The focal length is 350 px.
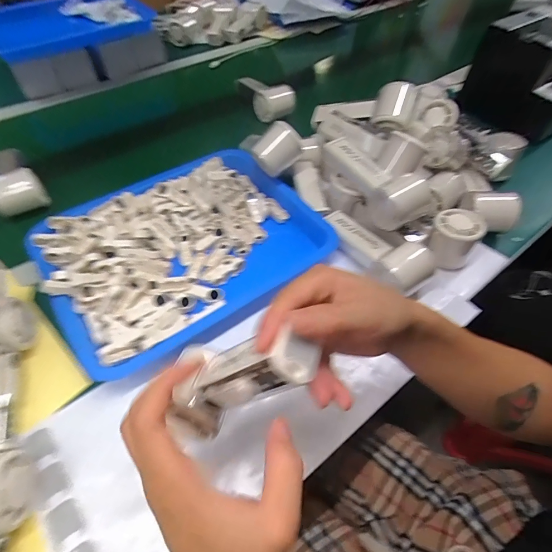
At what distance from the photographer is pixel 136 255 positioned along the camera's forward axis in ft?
1.41

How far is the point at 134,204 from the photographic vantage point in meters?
0.48

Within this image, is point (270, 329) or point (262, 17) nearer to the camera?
point (270, 329)

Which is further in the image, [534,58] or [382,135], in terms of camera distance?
[534,58]

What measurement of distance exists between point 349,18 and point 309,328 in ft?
3.74

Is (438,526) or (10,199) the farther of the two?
(10,199)

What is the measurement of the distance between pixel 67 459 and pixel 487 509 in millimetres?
464

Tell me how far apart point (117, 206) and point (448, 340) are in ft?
1.42

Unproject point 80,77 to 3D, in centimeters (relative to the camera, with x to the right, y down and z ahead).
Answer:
(-42.7, -43.2, 75.6)

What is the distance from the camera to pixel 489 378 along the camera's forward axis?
1.002ft

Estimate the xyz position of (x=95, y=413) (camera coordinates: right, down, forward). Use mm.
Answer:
(-180, 136, 345)

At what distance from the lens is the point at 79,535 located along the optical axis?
11.17 inches

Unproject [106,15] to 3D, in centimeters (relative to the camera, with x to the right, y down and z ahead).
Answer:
(-39.3, -60.4, 80.5)

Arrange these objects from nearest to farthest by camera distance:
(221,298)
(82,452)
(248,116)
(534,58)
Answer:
(82,452), (221,298), (248,116), (534,58)

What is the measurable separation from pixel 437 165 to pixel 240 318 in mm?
357

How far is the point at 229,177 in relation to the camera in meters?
0.53

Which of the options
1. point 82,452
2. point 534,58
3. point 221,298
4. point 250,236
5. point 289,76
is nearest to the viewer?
point 82,452

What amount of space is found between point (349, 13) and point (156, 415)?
119.7 centimetres

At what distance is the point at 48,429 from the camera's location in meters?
0.34

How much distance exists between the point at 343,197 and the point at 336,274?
0.876 ft

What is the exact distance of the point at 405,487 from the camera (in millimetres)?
455

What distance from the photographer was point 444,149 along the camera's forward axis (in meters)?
0.50

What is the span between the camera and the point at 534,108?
23.17 inches
